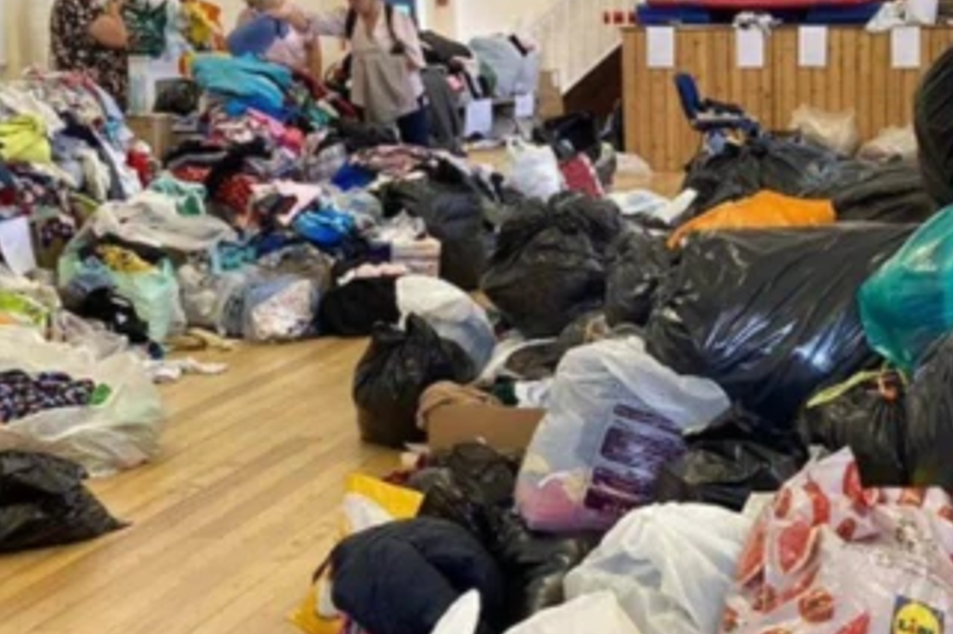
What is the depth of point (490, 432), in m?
4.461
